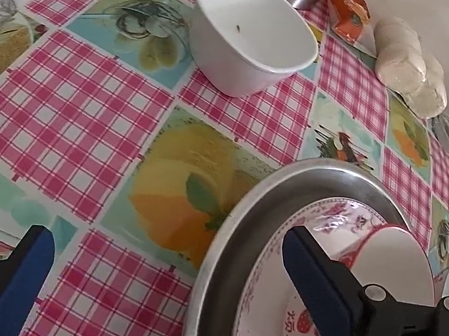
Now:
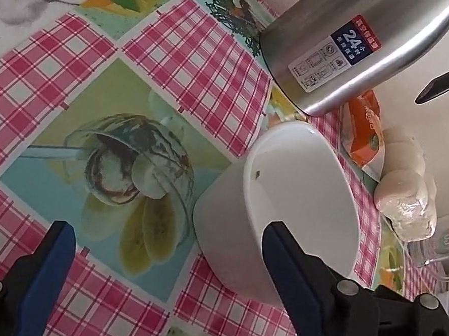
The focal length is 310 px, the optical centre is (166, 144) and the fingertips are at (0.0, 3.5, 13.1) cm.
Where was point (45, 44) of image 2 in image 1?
out of view
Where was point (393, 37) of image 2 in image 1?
out of view
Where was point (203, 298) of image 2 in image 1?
[201, 94]
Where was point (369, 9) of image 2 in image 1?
out of view
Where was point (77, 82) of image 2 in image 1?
out of view
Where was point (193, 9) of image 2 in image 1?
out of view
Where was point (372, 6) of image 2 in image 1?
out of view
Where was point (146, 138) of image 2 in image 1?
[154, 9]
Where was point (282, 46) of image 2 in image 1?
out of view
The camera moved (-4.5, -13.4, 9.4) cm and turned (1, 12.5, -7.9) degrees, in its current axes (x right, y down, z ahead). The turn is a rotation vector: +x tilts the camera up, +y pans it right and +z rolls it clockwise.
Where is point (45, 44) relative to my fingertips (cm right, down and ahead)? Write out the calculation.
In image 1: out of view, so can't triangulate
Estimated depth ≈ 18.2 cm
Right of the camera ≈ -7.8 cm
Down from the camera ≈ -6.5 cm
From the fingertips = (right, down, depth) − fingertips = (-7.8, -6.5, 18.2) − (0.0, 3.5, 13.1) = (-7.8, -10.0, 5.1) cm
Between the fingers? no
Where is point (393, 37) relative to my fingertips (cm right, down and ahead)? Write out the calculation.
In image 1: out of view, so can't triangulate
Estimated depth ≈ 21.4 cm
Right of the camera ≈ 20.8 cm
Down from the camera ≈ -9.9 cm
From the fingertips = (right, down, depth) − fingertips = (20.8, -9.9, 21.4) − (0.0, 3.5, 13.1) = (20.8, -13.4, 8.3) cm
Between the fingers? no
